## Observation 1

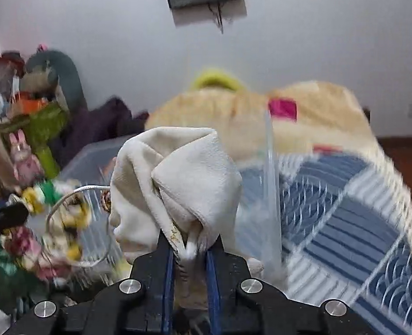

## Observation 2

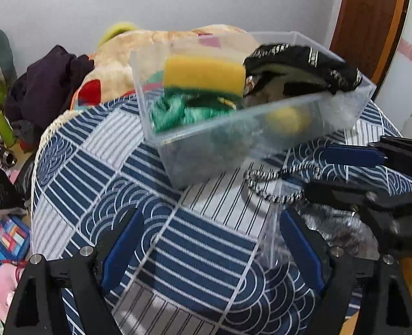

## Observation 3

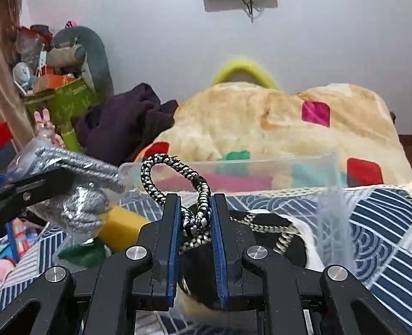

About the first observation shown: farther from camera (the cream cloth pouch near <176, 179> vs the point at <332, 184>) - The point at <332, 184>.
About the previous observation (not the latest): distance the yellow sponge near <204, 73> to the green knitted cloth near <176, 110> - 3.9 centimetres.
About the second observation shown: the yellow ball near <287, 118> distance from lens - 14.8 centimetres.
